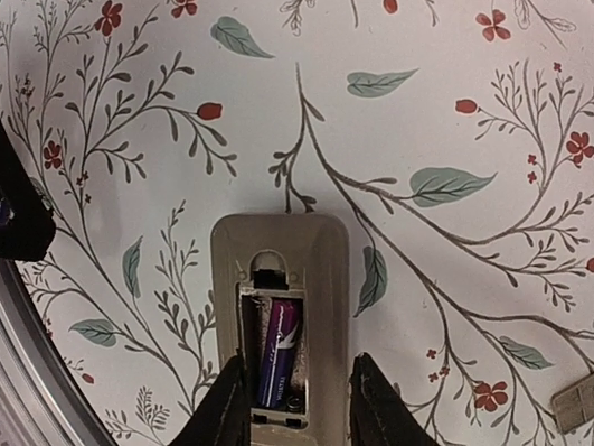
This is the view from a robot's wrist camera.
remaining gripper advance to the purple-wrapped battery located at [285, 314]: 0.028 metres
